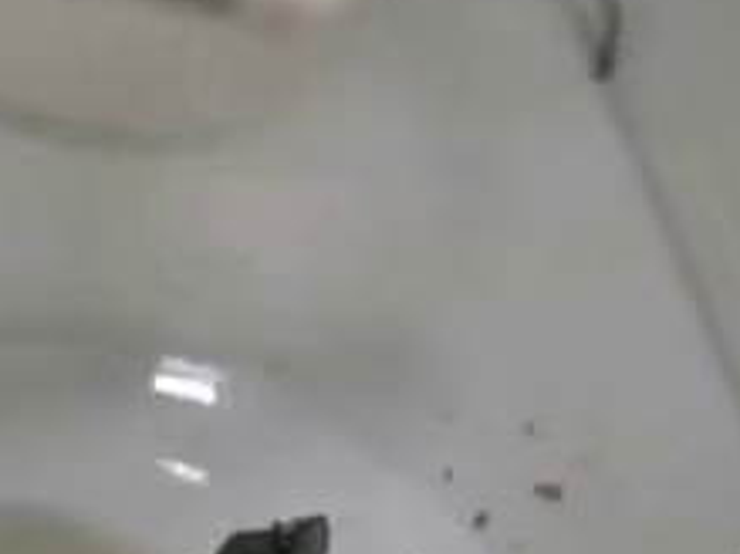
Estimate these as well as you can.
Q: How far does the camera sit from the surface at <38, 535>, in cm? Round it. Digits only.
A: 33
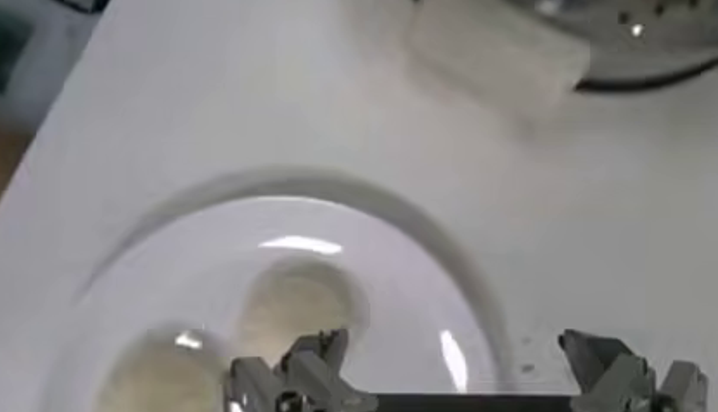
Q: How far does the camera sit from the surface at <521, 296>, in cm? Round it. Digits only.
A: 45
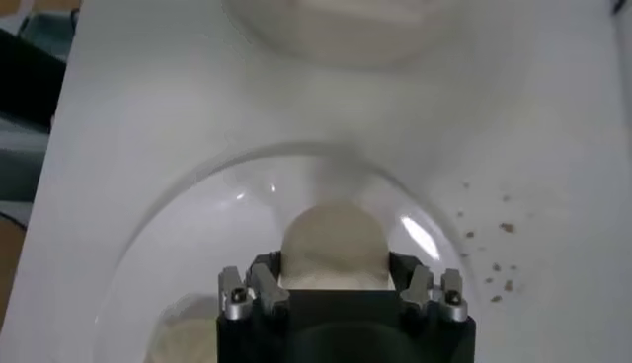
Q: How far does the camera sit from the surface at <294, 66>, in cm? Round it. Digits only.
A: 34
